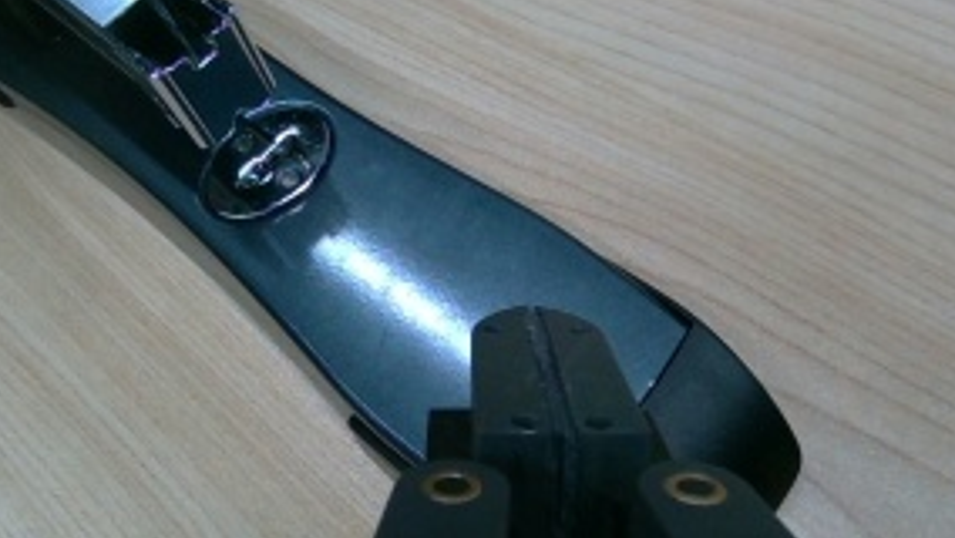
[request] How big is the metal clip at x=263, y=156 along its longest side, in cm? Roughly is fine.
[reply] 3 centimetres
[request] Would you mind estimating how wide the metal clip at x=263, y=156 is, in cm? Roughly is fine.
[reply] 2 centimetres
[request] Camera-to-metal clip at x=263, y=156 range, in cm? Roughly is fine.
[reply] 14 centimetres
